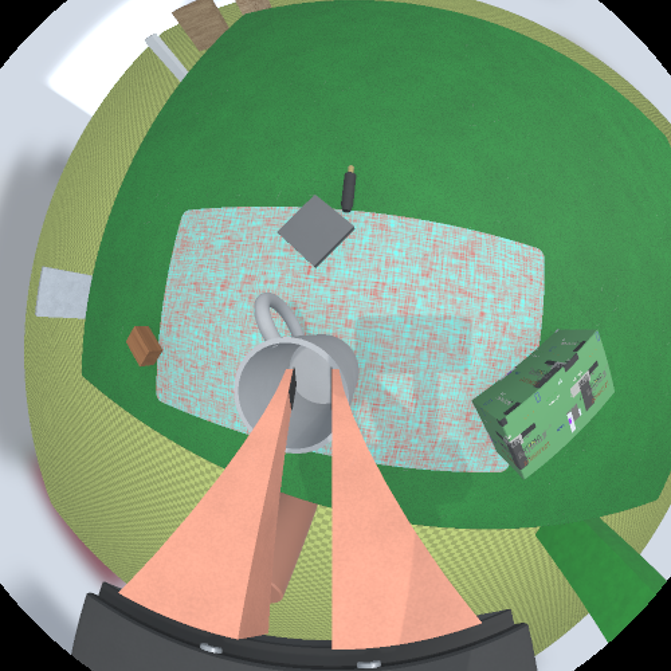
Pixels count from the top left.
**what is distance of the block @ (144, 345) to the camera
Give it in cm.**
Maybe 23.5 centimetres.

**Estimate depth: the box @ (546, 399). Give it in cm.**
14.8 centimetres or so.

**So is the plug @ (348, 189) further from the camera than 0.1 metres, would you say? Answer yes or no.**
yes

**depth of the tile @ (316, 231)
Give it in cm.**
Approximately 22.4 centimetres.

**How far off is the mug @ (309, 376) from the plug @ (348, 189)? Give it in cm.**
I'd say 17.5 centimetres.

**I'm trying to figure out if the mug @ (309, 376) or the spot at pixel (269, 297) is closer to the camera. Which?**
Going with the spot at pixel (269, 297).

